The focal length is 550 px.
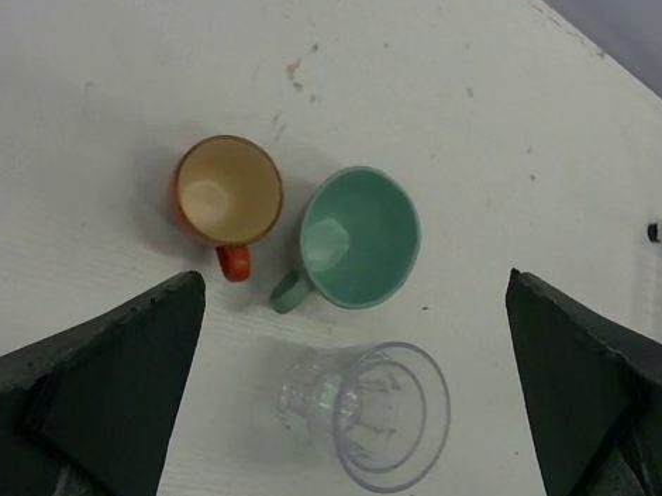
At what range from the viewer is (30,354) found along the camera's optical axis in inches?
3.79

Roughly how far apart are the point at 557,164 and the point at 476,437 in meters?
0.286

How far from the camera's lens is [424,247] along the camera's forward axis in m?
0.455

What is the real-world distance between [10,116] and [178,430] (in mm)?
206

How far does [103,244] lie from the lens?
0.337m

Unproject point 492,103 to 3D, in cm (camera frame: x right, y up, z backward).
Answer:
(15.6, 14.0, -51.3)

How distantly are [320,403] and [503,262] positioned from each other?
0.253 metres

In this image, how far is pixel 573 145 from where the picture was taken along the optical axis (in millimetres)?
569

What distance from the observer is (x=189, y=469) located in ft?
1.144

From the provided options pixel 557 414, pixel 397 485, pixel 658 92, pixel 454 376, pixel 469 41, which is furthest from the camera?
pixel 658 92

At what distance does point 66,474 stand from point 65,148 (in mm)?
283

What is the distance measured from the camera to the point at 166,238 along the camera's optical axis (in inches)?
13.94

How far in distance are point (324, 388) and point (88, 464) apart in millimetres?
237

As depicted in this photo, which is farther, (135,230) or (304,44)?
(304,44)

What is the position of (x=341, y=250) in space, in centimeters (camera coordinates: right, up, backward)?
(0.8, -0.1, -41.0)

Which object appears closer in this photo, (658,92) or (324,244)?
(324,244)

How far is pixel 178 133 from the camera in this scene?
1.193 feet

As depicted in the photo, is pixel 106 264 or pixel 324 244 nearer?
pixel 106 264

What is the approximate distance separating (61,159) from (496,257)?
1.164ft

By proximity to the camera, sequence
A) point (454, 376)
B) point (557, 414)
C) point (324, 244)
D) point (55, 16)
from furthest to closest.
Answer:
1. point (454, 376)
2. point (324, 244)
3. point (55, 16)
4. point (557, 414)

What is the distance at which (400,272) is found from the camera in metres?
0.370

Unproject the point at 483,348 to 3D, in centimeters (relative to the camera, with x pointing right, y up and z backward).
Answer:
(13.4, -8.8, -47.7)

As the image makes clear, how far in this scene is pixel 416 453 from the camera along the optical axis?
32.9 cm
